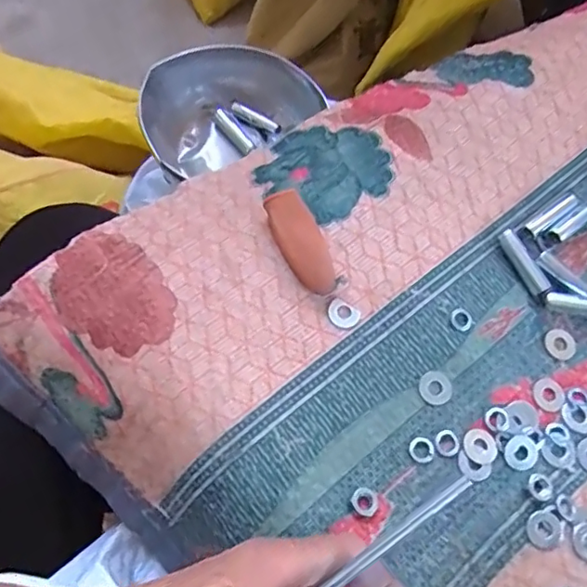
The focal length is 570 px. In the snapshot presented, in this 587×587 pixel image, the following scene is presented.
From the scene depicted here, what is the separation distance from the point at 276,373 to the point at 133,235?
127 millimetres

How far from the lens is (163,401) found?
309 mm

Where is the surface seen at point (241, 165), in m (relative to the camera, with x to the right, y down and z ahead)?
(-0.036, -0.088, 0.394)

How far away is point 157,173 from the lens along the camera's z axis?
1.560ft

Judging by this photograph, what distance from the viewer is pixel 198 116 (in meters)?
0.479

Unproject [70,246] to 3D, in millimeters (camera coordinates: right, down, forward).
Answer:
(-138, -29, 352)

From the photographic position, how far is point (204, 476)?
0.299m

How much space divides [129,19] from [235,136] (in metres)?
0.839

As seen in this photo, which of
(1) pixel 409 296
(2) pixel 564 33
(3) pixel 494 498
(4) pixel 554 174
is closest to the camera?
(3) pixel 494 498

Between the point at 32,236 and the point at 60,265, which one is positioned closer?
the point at 60,265

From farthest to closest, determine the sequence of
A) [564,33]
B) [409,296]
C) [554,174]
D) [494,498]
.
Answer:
[564,33], [554,174], [409,296], [494,498]

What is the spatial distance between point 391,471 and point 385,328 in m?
0.079

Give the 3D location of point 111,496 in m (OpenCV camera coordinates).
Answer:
(-0.112, 0.125, 0.350)

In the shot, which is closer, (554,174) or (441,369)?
(441,369)

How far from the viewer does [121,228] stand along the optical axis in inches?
14.19

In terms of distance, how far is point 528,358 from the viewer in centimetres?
33.0

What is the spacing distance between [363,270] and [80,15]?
103.5cm

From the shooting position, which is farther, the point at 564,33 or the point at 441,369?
the point at 564,33

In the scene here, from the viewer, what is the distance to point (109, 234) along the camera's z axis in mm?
359

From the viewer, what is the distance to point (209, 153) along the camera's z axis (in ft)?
1.555

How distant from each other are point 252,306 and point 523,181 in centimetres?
19.6

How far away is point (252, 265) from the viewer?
33.7cm

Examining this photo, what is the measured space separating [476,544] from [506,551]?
0.016m
